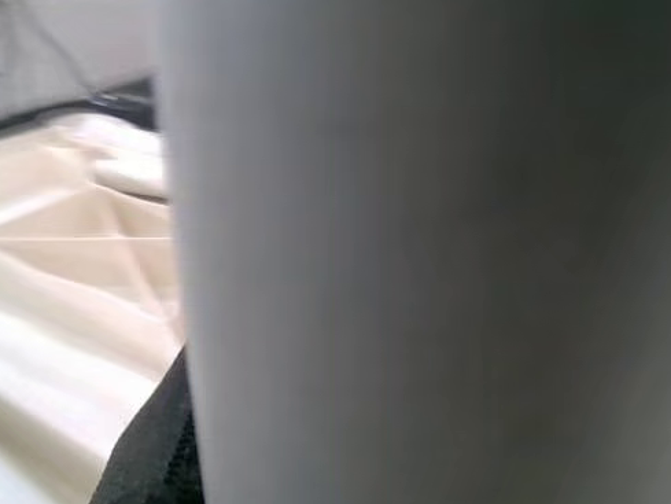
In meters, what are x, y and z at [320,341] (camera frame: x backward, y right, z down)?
(-0.073, -0.002, 0.012)

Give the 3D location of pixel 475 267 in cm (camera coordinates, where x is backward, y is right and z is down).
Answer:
(-7.0, 1.7, 0.2)

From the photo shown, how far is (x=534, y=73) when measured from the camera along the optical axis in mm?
64

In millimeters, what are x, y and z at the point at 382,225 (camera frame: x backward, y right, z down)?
(-71, 6, -3)

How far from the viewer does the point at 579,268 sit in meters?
0.07

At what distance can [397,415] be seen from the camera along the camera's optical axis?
0.07m

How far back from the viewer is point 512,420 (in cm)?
7.5

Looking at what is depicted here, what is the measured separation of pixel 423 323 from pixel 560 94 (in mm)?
32

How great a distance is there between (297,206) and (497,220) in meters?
0.04

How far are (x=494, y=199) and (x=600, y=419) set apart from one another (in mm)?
34

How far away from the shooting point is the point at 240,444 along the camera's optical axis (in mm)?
61

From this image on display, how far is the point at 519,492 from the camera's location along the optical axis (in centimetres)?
7.8

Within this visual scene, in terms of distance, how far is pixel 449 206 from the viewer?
68 mm

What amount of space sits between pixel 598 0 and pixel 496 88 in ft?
0.05

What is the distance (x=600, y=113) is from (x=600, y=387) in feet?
0.12

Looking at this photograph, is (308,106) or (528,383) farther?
(528,383)

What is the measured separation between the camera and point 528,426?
0.07 m

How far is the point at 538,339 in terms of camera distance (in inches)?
2.83

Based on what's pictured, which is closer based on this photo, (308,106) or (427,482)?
(308,106)
